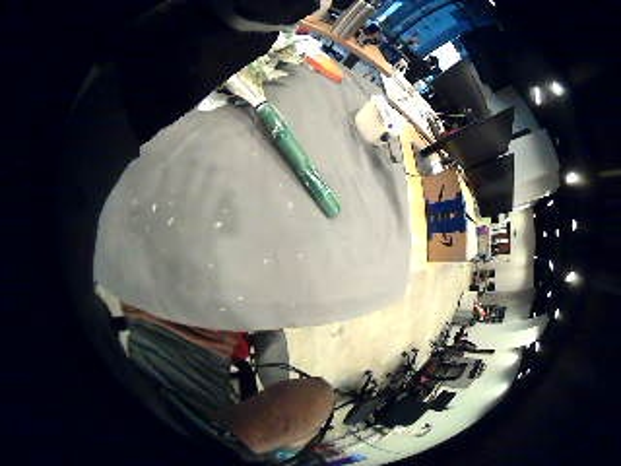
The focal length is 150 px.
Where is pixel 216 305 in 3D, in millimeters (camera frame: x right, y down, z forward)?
(-139, 134, 167)

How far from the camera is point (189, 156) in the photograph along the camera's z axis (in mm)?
168

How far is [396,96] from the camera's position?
2.113 ft

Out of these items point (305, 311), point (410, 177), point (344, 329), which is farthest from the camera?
point (344, 329)

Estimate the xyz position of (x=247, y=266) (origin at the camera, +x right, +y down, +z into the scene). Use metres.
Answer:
(-0.095, 0.079, 0.197)

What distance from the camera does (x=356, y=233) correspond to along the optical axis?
29.7cm

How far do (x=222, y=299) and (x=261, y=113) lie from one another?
11.40 inches

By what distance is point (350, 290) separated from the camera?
0.909 ft

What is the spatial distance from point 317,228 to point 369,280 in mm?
178

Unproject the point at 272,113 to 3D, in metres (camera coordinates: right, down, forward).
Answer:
(-0.065, -0.158, 0.207)

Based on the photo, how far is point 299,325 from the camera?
0.220 metres

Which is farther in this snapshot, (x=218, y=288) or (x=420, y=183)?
(x=420, y=183)

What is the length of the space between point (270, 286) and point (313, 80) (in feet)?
1.553

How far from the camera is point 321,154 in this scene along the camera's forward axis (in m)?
0.282

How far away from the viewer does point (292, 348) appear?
0.793m

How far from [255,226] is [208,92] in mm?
272

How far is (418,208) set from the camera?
0.502 meters

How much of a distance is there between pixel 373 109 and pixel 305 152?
0.651 feet

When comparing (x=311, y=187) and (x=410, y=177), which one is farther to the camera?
(x=410, y=177)

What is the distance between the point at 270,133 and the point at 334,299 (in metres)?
0.328

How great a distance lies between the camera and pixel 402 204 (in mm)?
386

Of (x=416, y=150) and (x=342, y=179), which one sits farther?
(x=416, y=150)

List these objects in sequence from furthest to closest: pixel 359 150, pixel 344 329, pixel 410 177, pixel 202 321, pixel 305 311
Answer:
1. pixel 344 329
2. pixel 410 177
3. pixel 359 150
4. pixel 305 311
5. pixel 202 321
